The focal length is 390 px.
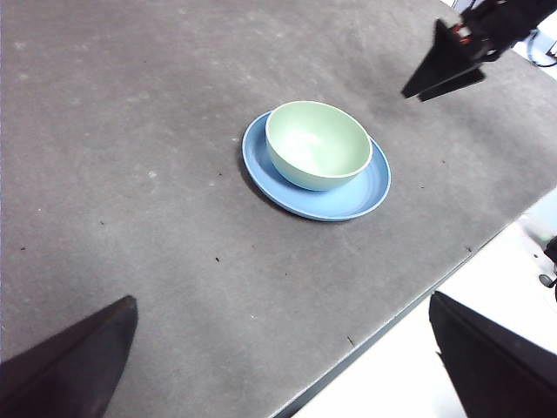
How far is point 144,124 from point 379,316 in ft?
1.226

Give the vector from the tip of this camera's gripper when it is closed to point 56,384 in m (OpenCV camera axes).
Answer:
(-0.050, 0.008, -0.038)

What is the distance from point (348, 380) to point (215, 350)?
0.421 feet

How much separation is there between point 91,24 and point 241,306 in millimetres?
521

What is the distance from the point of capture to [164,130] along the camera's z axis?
0.518 metres

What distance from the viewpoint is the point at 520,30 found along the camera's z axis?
1.485 feet

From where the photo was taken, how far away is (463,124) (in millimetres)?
692

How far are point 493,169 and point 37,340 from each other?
640 mm

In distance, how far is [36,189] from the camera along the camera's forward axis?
0.420 m

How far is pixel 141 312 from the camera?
365 mm

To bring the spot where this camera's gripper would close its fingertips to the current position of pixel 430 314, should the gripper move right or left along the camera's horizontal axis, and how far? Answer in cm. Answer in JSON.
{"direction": "right", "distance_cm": 4.4}

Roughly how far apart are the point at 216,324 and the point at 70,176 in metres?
0.234

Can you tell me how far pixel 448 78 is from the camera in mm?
517

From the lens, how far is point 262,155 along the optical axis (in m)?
0.517

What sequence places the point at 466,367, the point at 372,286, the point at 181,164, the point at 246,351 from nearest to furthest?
the point at 466,367 → the point at 246,351 → the point at 372,286 → the point at 181,164

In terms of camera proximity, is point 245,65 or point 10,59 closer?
point 10,59

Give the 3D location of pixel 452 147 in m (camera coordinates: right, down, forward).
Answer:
(0.270, -0.100, 0.641)

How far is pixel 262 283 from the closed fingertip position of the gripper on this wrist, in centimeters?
29.3

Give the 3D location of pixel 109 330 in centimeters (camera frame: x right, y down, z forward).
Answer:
(-4.6, 3.2, 10.5)

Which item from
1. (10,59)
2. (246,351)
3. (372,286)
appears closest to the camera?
(246,351)

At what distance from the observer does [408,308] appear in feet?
1.434

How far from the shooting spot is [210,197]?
0.465 meters

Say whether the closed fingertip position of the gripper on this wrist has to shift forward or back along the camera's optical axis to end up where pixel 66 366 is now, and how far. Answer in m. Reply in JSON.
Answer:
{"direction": "back", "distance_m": 0.035}

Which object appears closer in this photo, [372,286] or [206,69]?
[372,286]

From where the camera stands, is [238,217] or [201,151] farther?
[201,151]

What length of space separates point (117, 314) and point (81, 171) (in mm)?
391

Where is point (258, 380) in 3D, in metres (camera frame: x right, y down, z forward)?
(-0.023, 0.152, 0.351)
